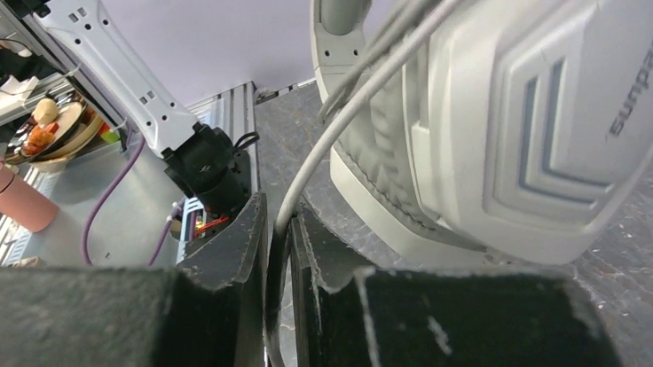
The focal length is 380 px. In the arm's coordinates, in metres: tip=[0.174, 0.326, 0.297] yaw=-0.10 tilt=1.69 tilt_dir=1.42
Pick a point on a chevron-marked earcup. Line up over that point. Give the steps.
Chevron-marked earcup: pixel (529, 110)
Going straight down, the gripper lands: below the picture
Error right in the picture ≈ 0.079 m
Error up in the picture ≈ -0.019 m (as if seen from straight overhead; perspective puts the point's pixel above the landing spot)
Picture right, in the arm's axes = (cos(yaw), sin(yaw)) = (cos(-0.10), sin(-0.10)) = (0.995, -0.100)
Picture up, in the arm's axes = (-sin(yaw), cos(yaw)) = (0.100, 0.995)
Move = error right × picture right + error up × picture up = 0.079 × (0.995, -0.100) + (-0.019) × (0.100, 0.995) = (0.077, -0.027) m
Goal = tip + move = (0.174, 0.326) + (0.077, -0.027) = (0.251, 0.299) m
Length of the move = √(0.077² + (-0.027)²) = 0.082 m
Lined up before the move (within 0.02 m)? 0.082 ≥ 0.02, so no
